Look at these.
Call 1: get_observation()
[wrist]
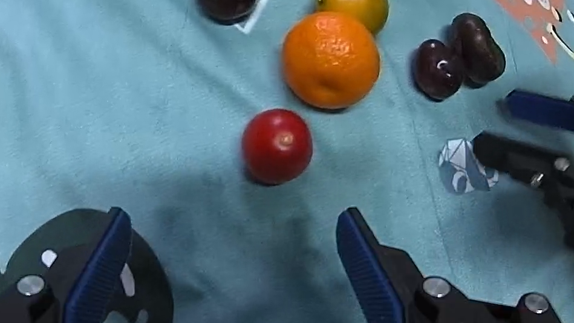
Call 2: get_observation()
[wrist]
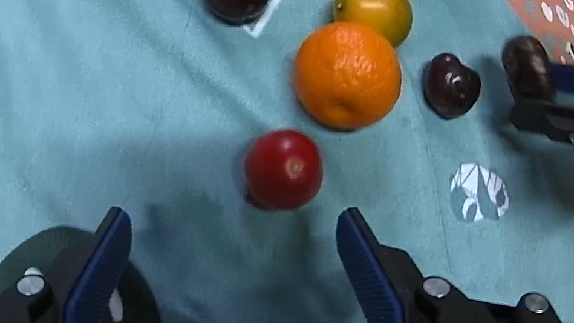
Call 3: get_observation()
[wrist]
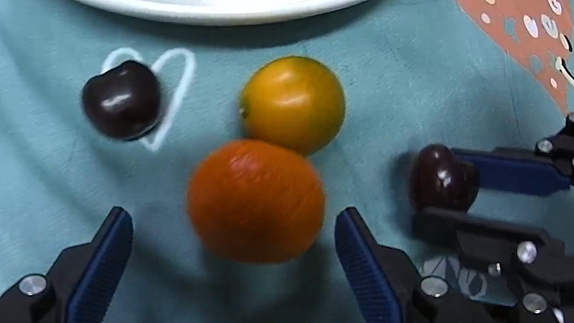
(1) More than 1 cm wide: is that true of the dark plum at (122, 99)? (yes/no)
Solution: Yes
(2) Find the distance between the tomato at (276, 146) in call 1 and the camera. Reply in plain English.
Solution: About 14.4 cm.
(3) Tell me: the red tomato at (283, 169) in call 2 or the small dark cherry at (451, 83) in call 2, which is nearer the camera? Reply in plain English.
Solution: The red tomato is the nearer one.
